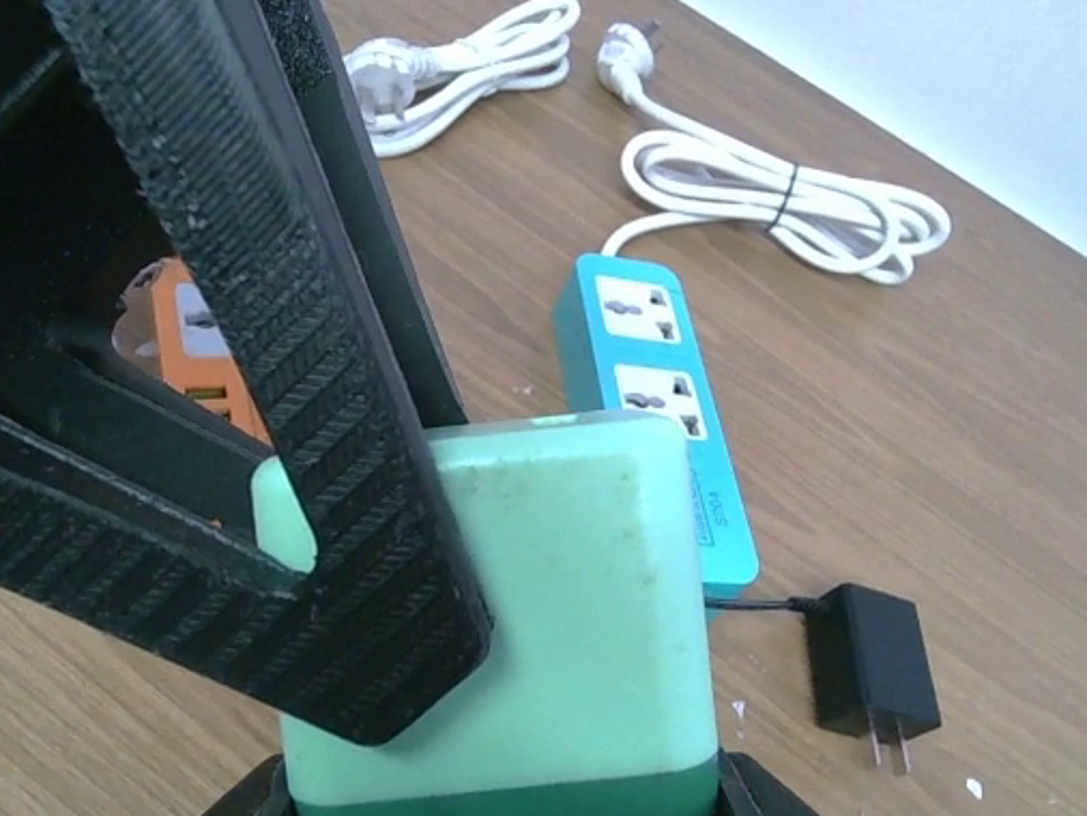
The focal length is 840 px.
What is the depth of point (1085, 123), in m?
0.532
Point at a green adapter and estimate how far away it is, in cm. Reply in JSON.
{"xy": [561, 776], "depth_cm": 7.8}
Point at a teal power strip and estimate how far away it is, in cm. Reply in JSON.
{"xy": [624, 325], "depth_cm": 34.2}
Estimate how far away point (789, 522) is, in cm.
35.2
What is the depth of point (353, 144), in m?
0.099
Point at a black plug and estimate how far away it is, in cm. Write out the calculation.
Location: (868, 653)
Endpoints: (856, 586), (883, 745)
Span in pixels = sqrt((883 - 856)^2 + (745 - 586)^2) = 161 px
Real span: about 5.6 cm
Distance = focal length * real span / span in pixels = 840 * 5.6 / 161 = 29.2 cm
